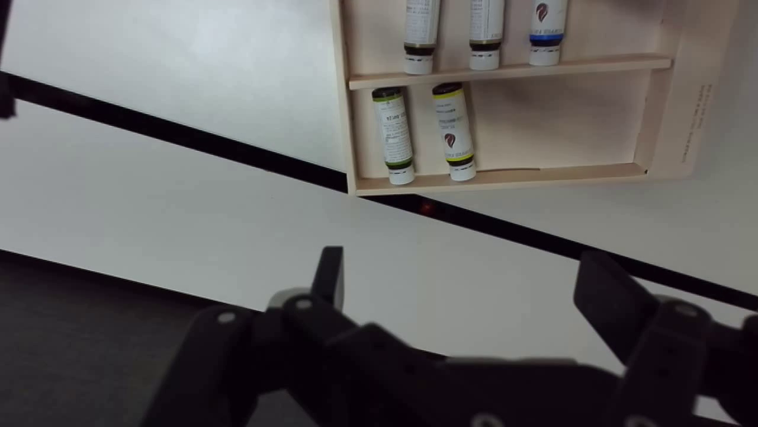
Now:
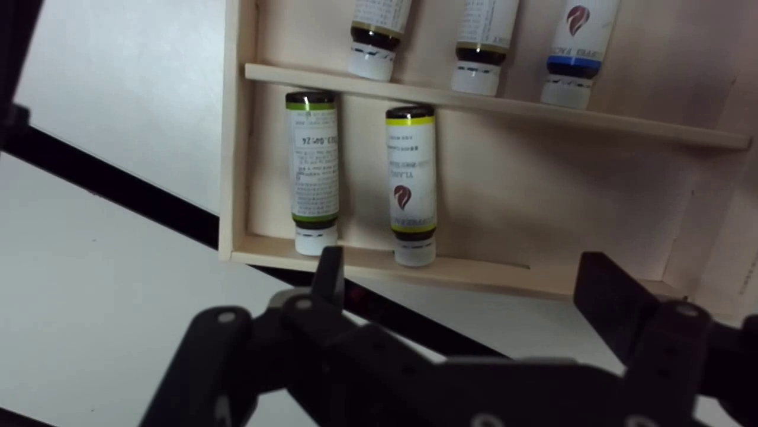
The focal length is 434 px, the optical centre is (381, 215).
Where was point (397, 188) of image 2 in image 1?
[446, 135]
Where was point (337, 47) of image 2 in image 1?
[398, 58]
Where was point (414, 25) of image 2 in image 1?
[441, 35]
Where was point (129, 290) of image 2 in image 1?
[296, 224]
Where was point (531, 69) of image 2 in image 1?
[521, 42]
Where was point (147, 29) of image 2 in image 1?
[286, 70]
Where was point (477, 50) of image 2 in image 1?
[483, 43]
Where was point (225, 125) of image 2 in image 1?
[344, 119]
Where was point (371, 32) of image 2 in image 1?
[417, 47]
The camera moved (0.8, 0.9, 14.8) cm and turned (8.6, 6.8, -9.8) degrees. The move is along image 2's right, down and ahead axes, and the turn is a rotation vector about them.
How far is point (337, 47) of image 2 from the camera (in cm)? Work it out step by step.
Same point in image 1: (398, 58)
Lens distortion: small
Without the rotation = (398, 58) rotated by (-8.6, -6.8, 9.8) degrees = (367, 129)
Parallax in y = 129 − 47 = 82 px
Pixels from centre = 129 − 215 = -86 px
Depth = (focal length × move down − pixels from centre × move ahead) ÷ parallax = (434 × 0.9 − (-86) × 14.8) ÷ 82 = (390.6 − (-1272.8)) ÷ 82 = 1663.4 ÷ 82 = 20.3 cm
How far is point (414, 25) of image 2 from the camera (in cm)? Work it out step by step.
Same point in image 1: (441, 35)
Lens distortion: small
Without the rotation = (441, 35) rotated by (-8.6, -6.8, 9.8) degrees = (410, 116)
Parallax in y = 116 − 25 = 91 px
Pixels from centre = 116 − 215 = -99 px
Depth = (focal length × move down − pixels from centre × move ahead) ÷ parallax = (434 × 0.9 − (-99) × 14.8) ÷ 91 = (390.6 − (-1465.2)) ÷ 91 = 1855.8 ÷ 91 = 20.4 cm
